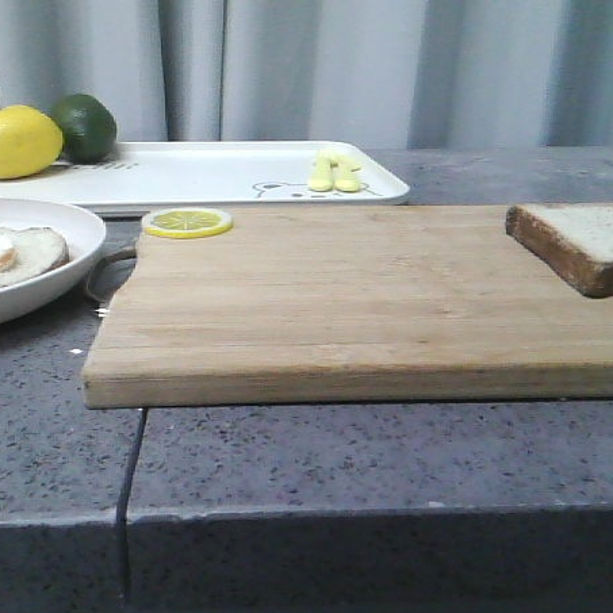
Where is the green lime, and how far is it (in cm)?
(88, 129), 65.0 cm
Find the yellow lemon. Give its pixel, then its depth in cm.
(4, 142), 58.3 cm
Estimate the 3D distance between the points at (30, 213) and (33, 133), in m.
0.196
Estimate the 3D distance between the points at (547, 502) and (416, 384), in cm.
6.6
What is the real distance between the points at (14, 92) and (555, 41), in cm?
62.6
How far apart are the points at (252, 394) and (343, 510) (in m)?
0.066
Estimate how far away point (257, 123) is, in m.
0.797
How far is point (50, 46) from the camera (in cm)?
79.9
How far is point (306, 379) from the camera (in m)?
0.255
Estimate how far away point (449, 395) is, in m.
0.261
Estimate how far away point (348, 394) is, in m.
0.259
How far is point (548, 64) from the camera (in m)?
0.783
